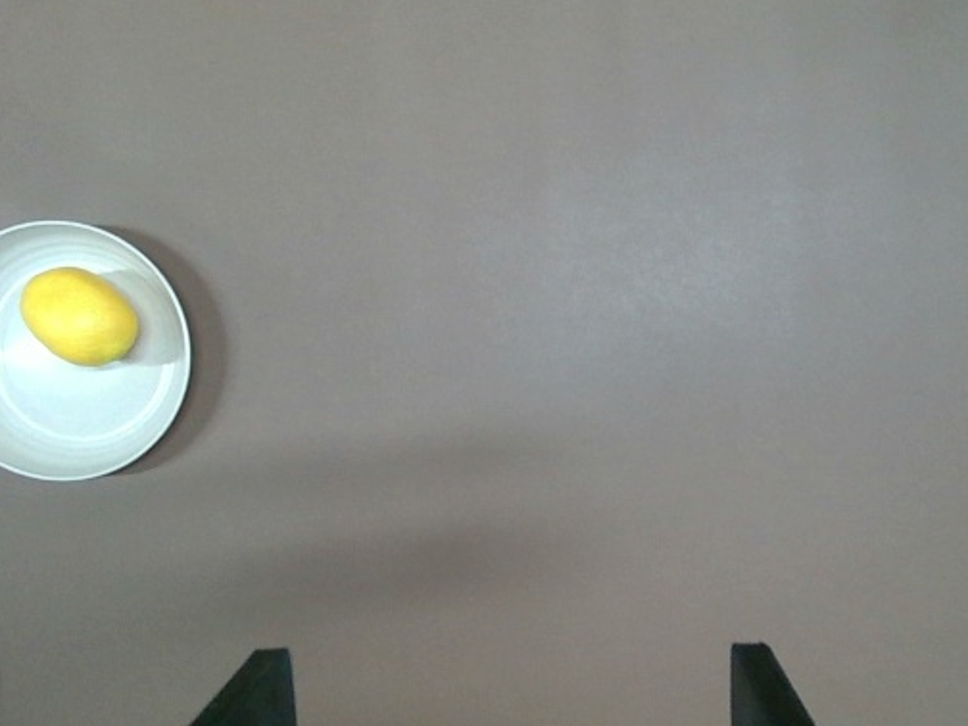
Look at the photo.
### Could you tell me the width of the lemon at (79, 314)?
80 millimetres

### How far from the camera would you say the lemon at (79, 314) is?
526 millimetres

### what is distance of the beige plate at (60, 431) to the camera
585 millimetres

